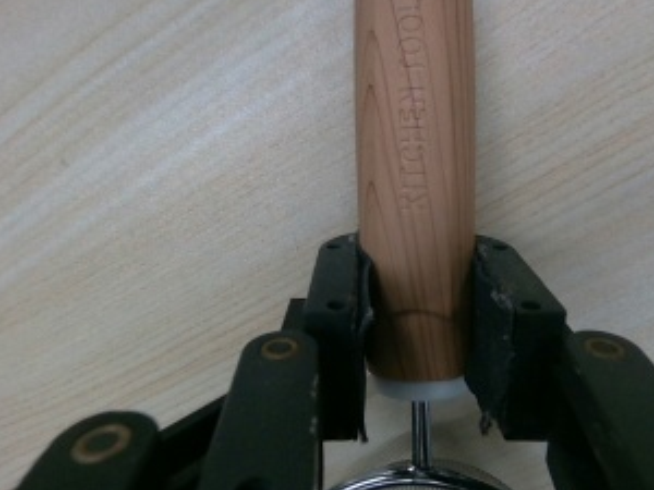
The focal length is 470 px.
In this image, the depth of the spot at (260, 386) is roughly 65 millimeters.
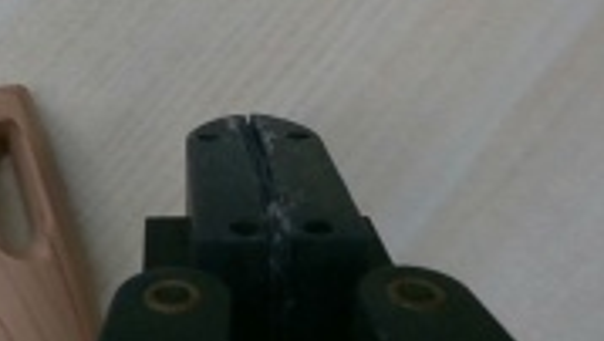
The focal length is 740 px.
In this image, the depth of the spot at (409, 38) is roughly 144 millimeters.
